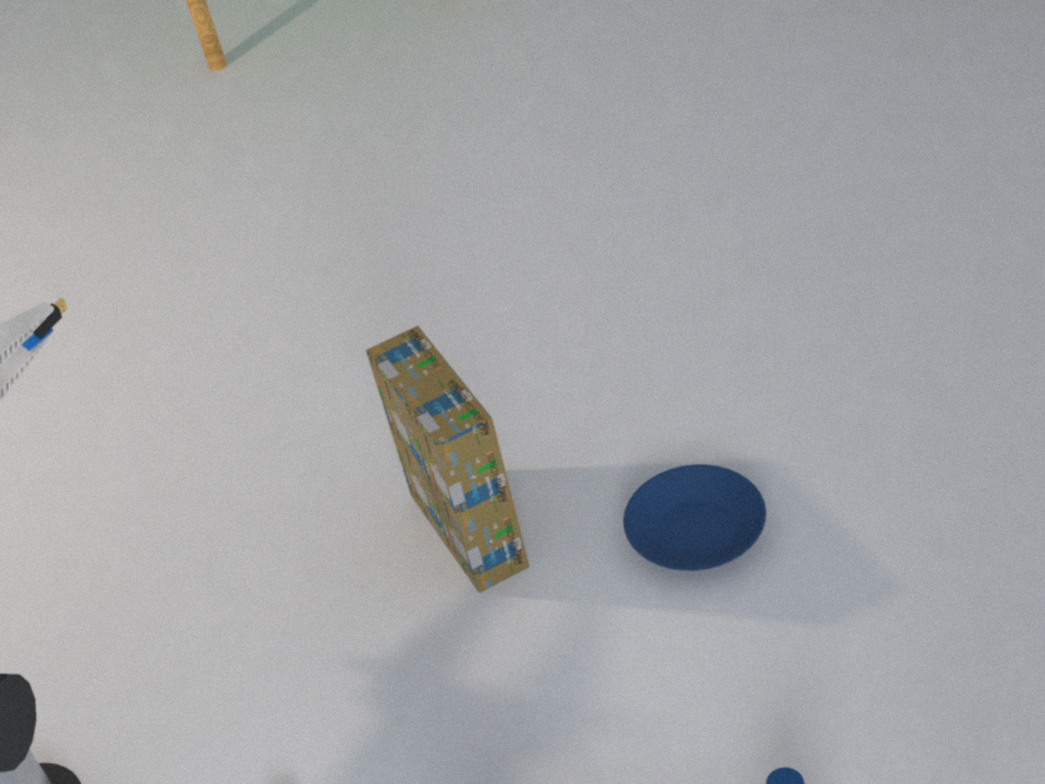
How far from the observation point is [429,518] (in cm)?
172.8

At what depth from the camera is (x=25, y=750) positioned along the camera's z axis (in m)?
1.43

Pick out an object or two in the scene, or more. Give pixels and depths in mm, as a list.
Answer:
- plug (51, 318): 1553 mm
- box (449, 457): 1532 mm

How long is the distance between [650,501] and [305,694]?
39.5cm

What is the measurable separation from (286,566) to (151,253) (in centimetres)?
62.8

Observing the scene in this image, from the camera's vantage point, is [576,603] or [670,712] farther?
[576,603]

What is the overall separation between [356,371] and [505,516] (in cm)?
39.8

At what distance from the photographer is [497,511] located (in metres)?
1.60

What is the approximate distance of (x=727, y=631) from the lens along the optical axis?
1572 mm

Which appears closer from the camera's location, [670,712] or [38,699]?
[670,712]

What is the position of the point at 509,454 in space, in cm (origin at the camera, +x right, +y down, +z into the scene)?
(-1.5, 6.7, 179.5)

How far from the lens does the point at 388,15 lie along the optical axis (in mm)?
2532

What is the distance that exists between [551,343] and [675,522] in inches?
12.83

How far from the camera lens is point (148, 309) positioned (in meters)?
2.09

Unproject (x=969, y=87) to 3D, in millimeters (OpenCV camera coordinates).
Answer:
(578, -393, 2143)

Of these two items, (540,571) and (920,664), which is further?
(540,571)

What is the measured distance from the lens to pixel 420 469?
1648 mm

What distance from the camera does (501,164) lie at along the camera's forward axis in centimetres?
219.4
